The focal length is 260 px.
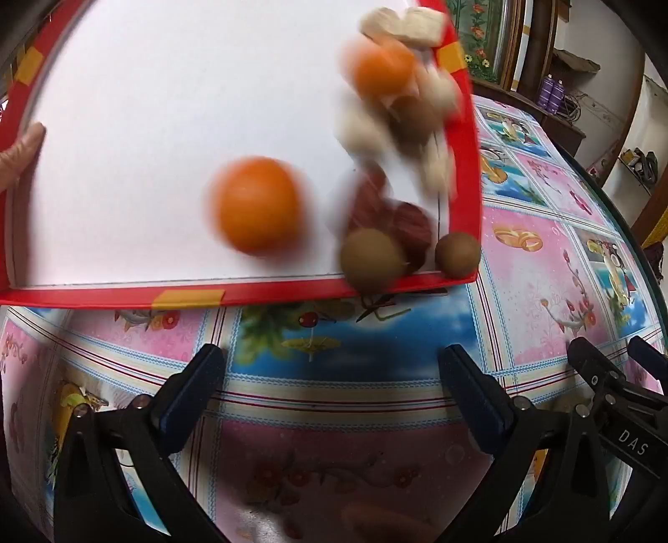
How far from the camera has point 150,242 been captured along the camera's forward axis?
10.9 cm

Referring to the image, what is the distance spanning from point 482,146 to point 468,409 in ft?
1.020

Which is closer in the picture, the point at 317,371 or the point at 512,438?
the point at 512,438

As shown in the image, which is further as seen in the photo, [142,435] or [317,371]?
[317,371]

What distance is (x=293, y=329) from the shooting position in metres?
0.121

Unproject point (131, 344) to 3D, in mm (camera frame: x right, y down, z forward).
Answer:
(-114, 40, 110)

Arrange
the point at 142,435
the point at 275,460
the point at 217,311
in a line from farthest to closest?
the point at 217,311 → the point at 275,460 → the point at 142,435

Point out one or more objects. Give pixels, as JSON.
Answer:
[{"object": "tray", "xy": [464, 138]}]

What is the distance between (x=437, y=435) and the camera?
89 millimetres

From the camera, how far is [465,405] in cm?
7.9

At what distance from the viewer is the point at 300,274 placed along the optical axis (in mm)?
122

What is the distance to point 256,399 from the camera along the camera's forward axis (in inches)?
3.94

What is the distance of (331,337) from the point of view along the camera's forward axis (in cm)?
11.8

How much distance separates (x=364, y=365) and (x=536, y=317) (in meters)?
0.115

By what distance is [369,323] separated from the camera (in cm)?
12.2

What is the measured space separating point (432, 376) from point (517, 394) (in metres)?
0.053

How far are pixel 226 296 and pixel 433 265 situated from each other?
0.335 feet

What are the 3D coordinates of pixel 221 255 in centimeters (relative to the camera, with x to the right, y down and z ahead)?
(-5.3, -1.0, 11.5)
